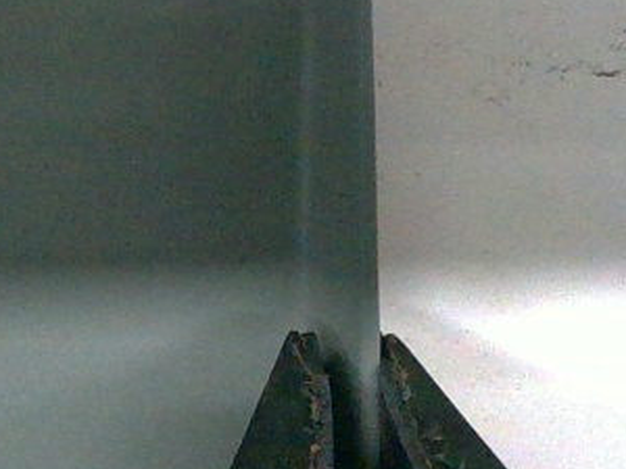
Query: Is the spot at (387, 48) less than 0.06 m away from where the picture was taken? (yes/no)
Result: no
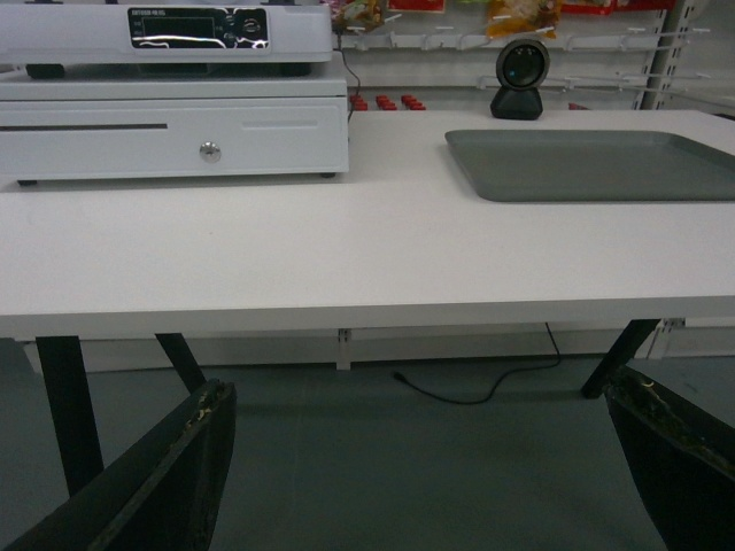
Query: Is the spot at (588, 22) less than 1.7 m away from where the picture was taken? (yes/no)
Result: yes
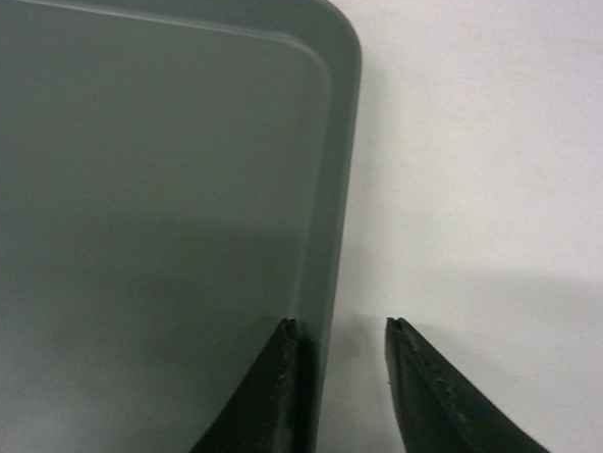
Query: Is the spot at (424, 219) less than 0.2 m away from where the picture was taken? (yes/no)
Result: yes
